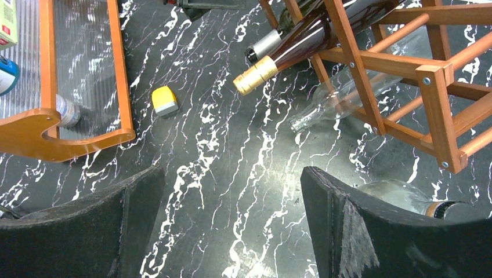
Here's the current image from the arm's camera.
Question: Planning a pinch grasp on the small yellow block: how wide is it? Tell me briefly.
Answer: Around 0.046m across.

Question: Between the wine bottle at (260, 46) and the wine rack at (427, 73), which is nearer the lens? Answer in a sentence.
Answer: Pretty sure it's the wine rack.

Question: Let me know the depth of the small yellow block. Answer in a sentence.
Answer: I'd say 0.498m.

